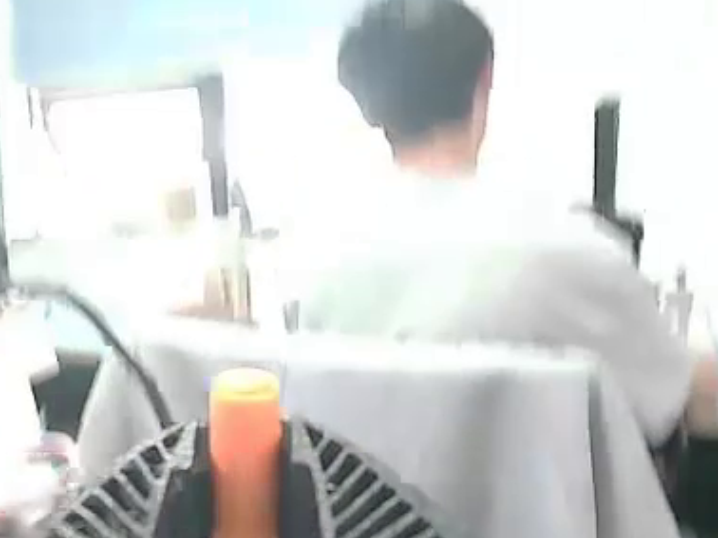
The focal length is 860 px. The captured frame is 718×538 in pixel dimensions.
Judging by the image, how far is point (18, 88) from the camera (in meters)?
2.765

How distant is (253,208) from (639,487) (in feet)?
5.978

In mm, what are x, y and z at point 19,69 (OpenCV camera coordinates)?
(-1109, -653, 2774)

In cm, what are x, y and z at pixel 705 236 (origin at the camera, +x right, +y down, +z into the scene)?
(70.6, -6.5, 182.8)

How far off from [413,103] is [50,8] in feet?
7.047

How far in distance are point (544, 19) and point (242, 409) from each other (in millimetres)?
1993

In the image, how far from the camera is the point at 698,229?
72.22 inches

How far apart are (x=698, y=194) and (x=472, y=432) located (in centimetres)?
138.6

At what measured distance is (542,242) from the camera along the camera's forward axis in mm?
759

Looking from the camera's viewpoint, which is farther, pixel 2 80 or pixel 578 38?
pixel 2 80

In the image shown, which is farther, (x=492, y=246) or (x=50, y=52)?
(x=50, y=52)

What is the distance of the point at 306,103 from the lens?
2.289 meters

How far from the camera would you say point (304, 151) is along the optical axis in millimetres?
2300

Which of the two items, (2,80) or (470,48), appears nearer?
(470,48)

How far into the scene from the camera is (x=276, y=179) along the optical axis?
234.5 centimetres

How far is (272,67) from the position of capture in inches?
91.93

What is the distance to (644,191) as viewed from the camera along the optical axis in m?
1.888
